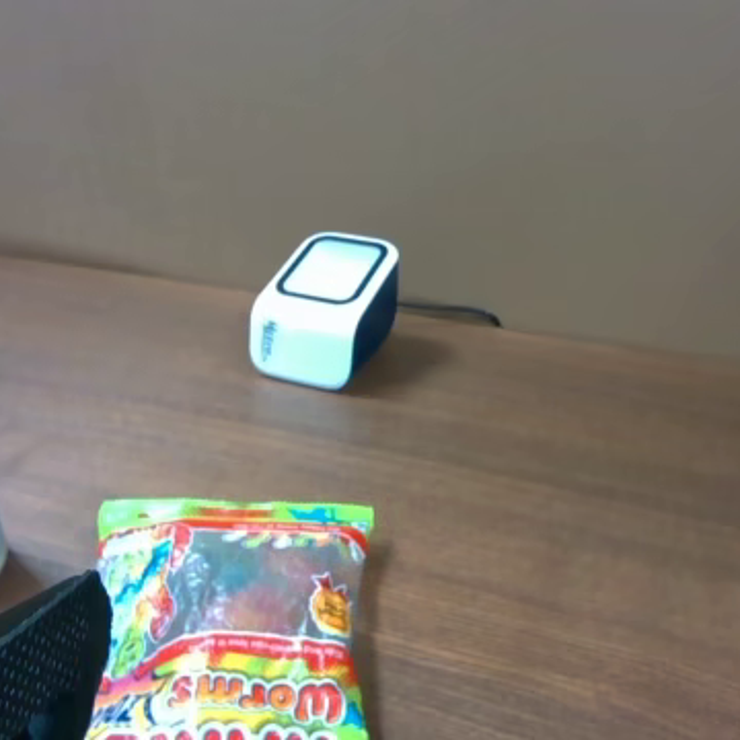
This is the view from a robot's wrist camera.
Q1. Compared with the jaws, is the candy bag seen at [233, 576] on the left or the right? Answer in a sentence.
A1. To grasp the candy bag seen at [233, 576], the jaws have to slide left.

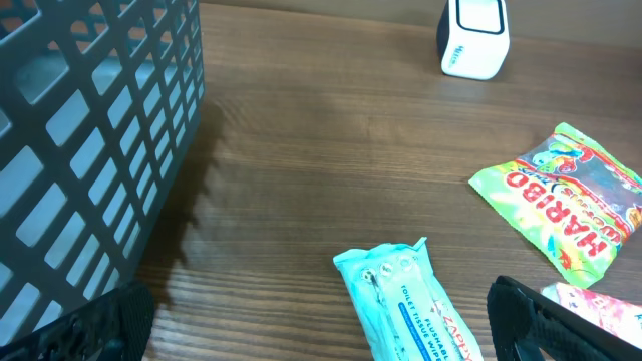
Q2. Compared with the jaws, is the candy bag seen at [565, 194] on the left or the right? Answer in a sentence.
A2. To grasp the candy bag seen at [565, 194], the jaws have to slide right.

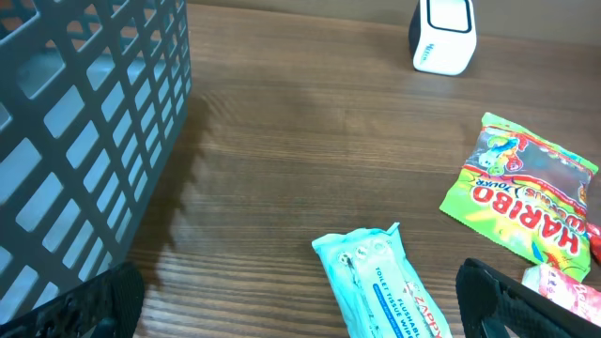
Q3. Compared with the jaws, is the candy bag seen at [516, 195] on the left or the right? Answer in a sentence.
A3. To grasp the candy bag seen at [516, 195], the jaws have to slide right.

